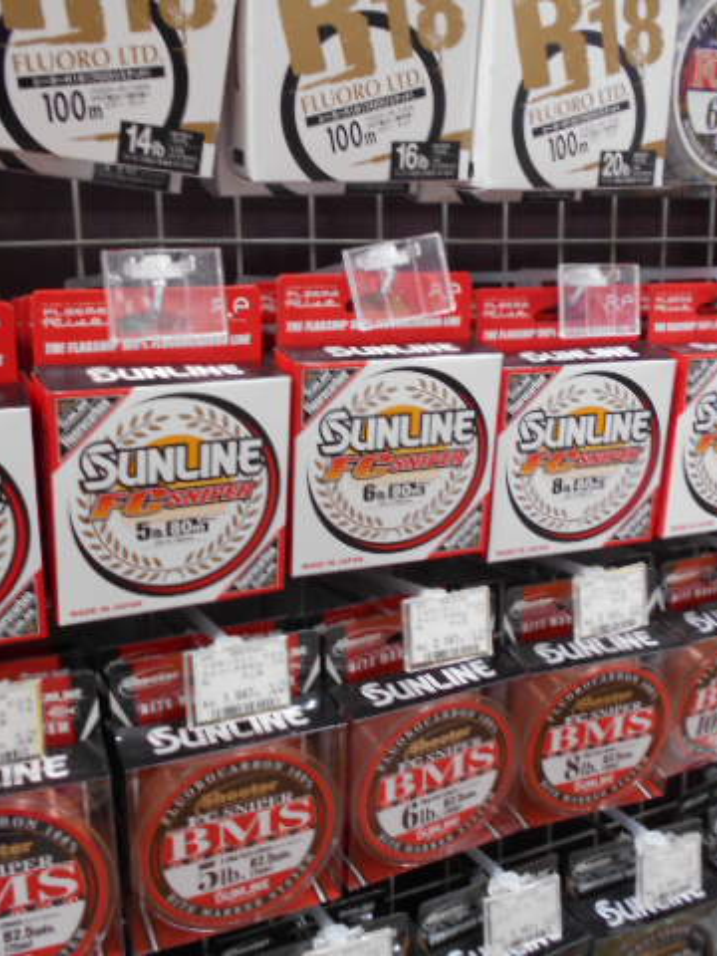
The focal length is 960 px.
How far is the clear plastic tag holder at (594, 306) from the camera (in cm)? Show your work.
Endpoints: (557, 301), (641, 301)
Physical size ≈ 4.0 cm
Size in pixels = 641 - 557 = 84 px
Depth = focal length × physical size / size in pixels = 960 × 4.0 / 84 = 45.7 cm
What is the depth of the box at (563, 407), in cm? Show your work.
Endpoints: (554, 284), (554, 555)
Physical size ≈ 13.5 cm
Size in pixels = 555 - 284 = 271 px
Depth = focal length × physical size / size in pixels = 960 × 13.5 / 271 = 47.8 cm
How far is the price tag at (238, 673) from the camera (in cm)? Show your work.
Endpoints: (185, 680), (293, 680)
Physical size ≈ 4.6 cm
Size in pixels = 293 - 185 = 108 px
Depth = focal length × physical size / size in pixels = 960 × 4.6 / 108 = 40.9 cm
